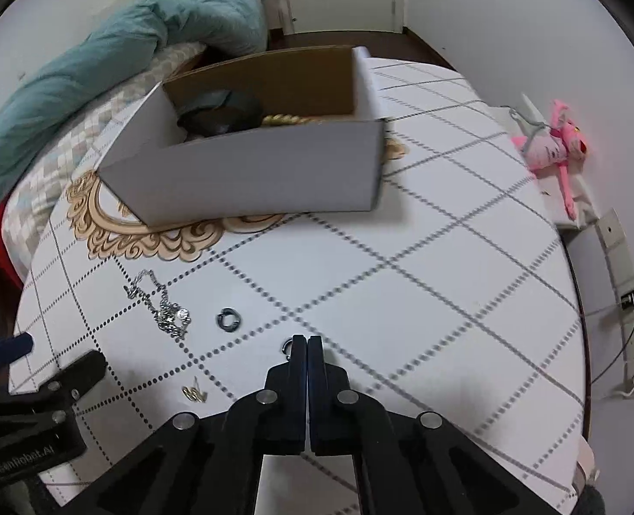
From the look of it, the surface at (359,271) is 15 cm from the camera.
Of the surface at (121,335) and the surface at (118,206), the more distant from the viewpoint is the surface at (118,206).
Comparing the surface at (331,400) with the surface at (242,453), the nearer to the camera is the surface at (242,453).
The camera sees the surface at (104,302) at a depth of 16 cm.
